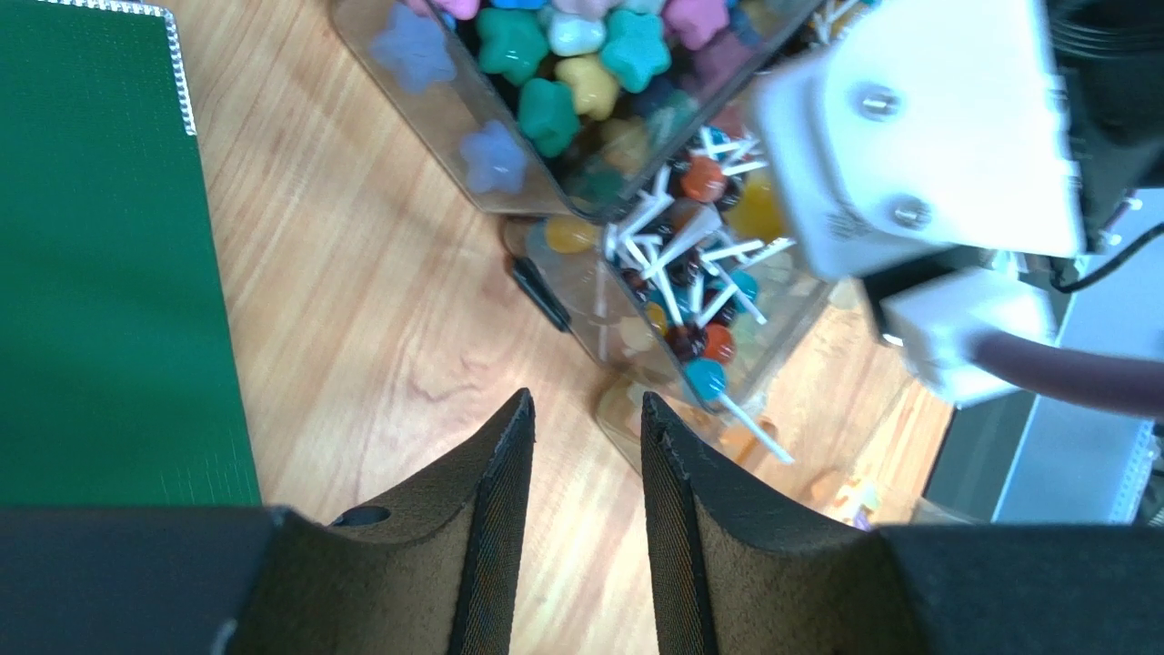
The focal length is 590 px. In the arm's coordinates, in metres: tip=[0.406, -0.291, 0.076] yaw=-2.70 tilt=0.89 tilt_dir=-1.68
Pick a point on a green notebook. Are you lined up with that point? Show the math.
Green notebook: at (123, 424)
Where the gripper would land, going straight down: (482, 361)
Offset right in the picture ≈ -0.100 m
Offset up in the picture ≈ -0.005 m
Picture right, in the arm's axes = (cos(yaw), sin(yaw)) = (cos(-2.70), sin(-2.70)) = (-0.904, -0.427)
Picture up, in the arm's axes = (-sin(yaw), cos(yaw)) = (0.427, -0.904)
Move = offset right × picture right + offset up × picture up = -0.100 × (-0.904, -0.427) + (-0.005) × (0.427, -0.904) = (0.088, 0.047) m
Target = tip + move = (0.406, -0.291) + (0.088, 0.047) = (0.494, -0.244) m
Length of the move = √(0.088² + 0.047²) = 0.100 m
Lined up (within 0.02 m)? 0.100 ≥ 0.02, so no
